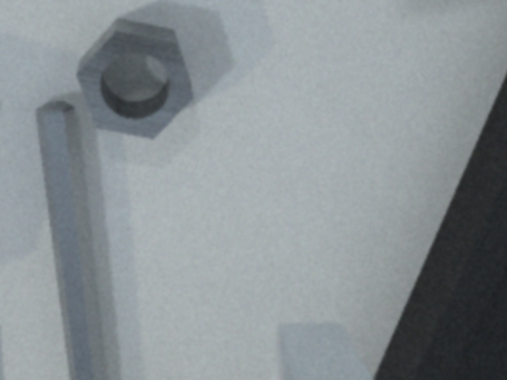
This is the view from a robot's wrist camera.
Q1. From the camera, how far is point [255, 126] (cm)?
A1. 17.8

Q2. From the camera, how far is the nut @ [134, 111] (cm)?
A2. 16.7

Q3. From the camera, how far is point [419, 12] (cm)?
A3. 17.2

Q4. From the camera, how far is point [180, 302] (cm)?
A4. 19.3

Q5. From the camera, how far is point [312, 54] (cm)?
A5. 17.3

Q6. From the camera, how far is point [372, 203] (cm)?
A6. 18.8

